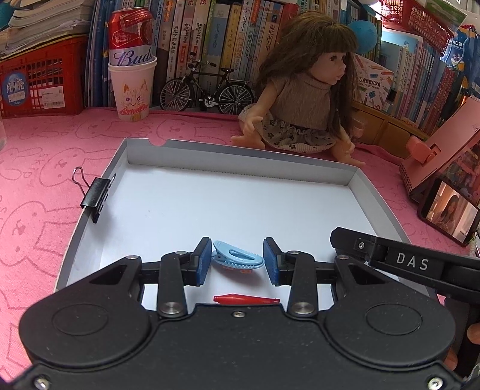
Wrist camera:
Operator: If a tool must reach the black binder clip at <97, 195> from the side not facing the model bicycle, is that right or left, from the camera's view? Return JSON.
Robot: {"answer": "left"}
Operator: To bring the camera into contact with one of the light blue clip at <237, 257> or the model bicycle, which needs more travel? Return JSON.
Robot: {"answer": "the model bicycle"}
Operator: Would a stick that only spans the distance from the camera to the black binder clip at <97, 195> be long enough to touch the model bicycle from the camera? Return JSON.
Robot: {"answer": "no"}
Operator: Would the shallow white box lid need a longer hook than the black binder clip at <97, 195> to pull it in to the camera? Return JSON.
Robot: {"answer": "yes"}
Operator: If this photo were cropped to just its left half, would most of the black binder clip at <97, 195> survive the crop? Return JSON.
Robot: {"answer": "yes"}
